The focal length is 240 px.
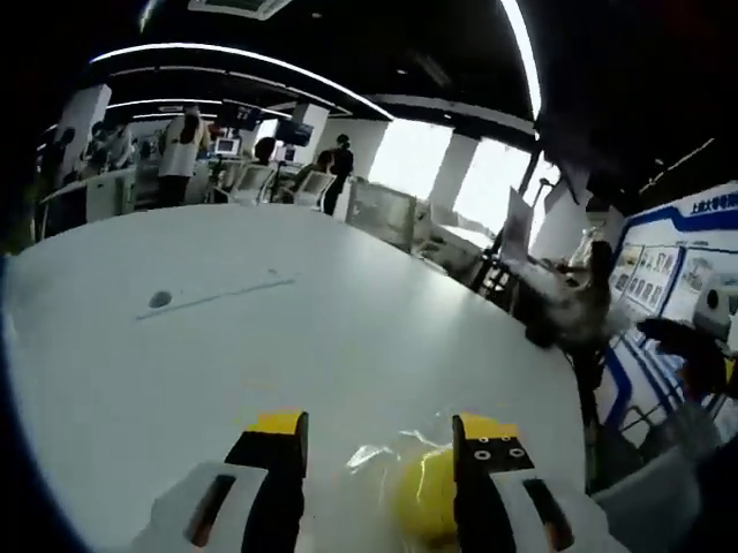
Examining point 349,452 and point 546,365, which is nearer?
point 349,452

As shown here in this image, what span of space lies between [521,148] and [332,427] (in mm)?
4796

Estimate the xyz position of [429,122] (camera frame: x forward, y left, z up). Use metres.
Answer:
(3.955, -0.984, 3.707)

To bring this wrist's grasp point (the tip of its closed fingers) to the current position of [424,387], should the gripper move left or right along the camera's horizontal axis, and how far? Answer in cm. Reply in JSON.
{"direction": "right", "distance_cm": 5.6}

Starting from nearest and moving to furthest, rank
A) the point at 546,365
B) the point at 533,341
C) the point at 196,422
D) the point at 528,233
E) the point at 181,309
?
the point at 196,422, the point at 181,309, the point at 546,365, the point at 533,341, the point at 528,233

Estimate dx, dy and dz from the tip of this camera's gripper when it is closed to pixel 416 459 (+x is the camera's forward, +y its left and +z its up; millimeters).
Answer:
(69, -35, -97)

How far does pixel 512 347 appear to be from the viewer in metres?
0.457

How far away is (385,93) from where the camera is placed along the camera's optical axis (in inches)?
128.62

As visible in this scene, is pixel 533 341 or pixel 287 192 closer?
pixel 533 341

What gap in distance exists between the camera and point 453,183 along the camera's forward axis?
4043 millimetres

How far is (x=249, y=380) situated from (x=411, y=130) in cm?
551.9

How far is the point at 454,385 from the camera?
303mm

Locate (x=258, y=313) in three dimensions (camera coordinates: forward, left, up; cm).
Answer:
(29.5, 16.3, -1.5)

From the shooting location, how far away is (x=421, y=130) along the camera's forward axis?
4.099 m

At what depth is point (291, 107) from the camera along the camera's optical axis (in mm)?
4501

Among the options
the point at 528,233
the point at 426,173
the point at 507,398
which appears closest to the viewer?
the point at 507,398

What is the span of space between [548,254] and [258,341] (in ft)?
13.908

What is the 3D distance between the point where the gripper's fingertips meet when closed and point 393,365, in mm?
181

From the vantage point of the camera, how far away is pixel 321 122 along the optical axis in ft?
15.045

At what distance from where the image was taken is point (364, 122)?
4691 millimetres

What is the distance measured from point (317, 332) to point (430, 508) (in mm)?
244

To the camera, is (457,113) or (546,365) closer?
(546,365)

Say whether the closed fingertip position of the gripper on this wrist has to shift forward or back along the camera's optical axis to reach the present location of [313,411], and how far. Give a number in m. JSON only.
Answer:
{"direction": "forward", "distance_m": 0.082}

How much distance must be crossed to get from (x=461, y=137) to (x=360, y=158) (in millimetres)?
2388

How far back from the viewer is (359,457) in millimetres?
180

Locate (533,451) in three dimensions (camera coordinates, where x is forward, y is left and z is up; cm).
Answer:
(22.5, -19.5, -19.1)

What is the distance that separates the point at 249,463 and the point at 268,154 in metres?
2.422
